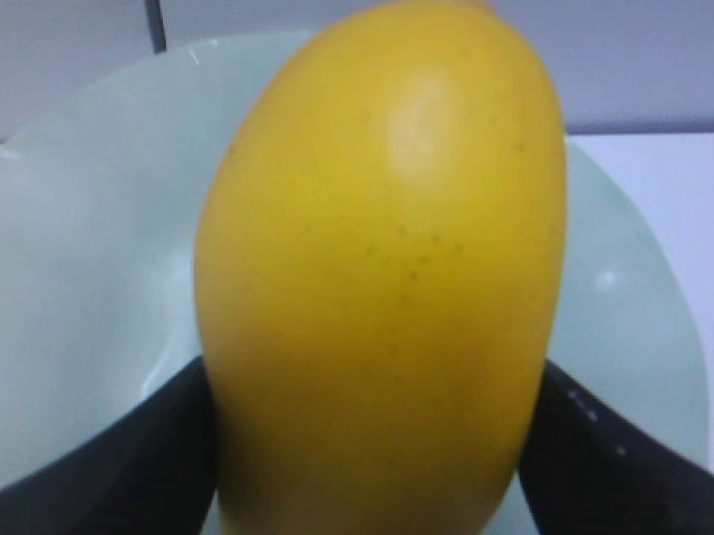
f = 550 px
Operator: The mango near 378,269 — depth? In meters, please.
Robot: Approximately 0.08 m
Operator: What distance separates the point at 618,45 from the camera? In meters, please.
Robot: Approximately 0.23 m
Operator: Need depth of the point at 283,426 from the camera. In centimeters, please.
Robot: Approximately 9 cm
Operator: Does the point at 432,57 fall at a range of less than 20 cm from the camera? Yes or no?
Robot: Yes
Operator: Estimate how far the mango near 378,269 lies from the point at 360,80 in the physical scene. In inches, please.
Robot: Approximately 1 in
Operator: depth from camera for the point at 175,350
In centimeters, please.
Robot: Approximately 19 cm
